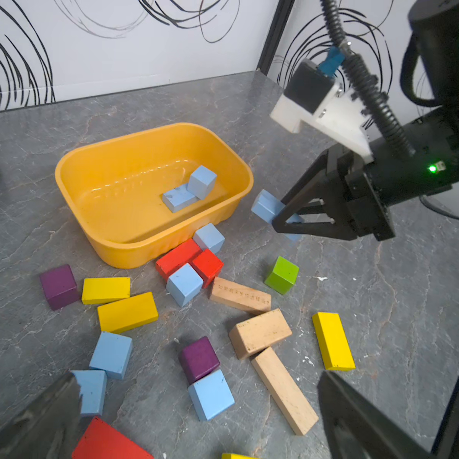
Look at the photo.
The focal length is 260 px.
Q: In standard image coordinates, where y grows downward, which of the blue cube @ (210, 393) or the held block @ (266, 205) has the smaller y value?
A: the held block
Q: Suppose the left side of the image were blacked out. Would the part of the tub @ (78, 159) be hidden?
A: yes
